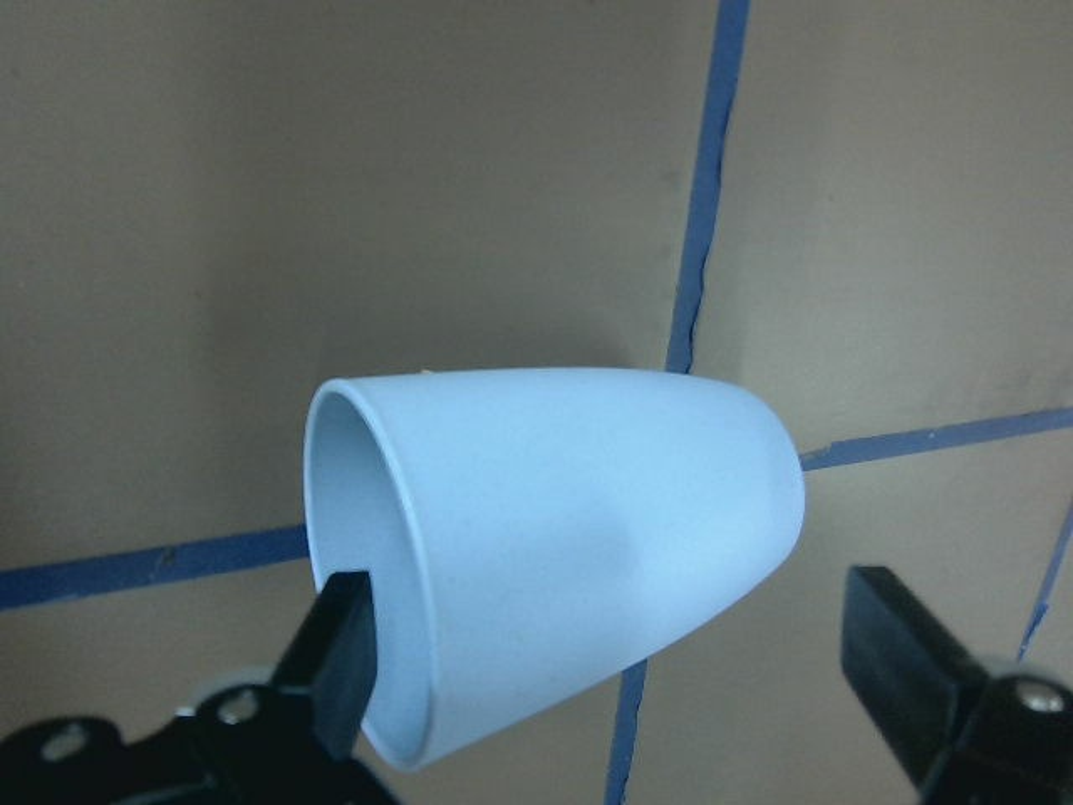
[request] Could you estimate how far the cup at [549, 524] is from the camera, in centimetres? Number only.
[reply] 14.2
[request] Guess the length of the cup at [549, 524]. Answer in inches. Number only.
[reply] 4.5
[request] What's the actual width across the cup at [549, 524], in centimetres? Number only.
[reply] 6.6
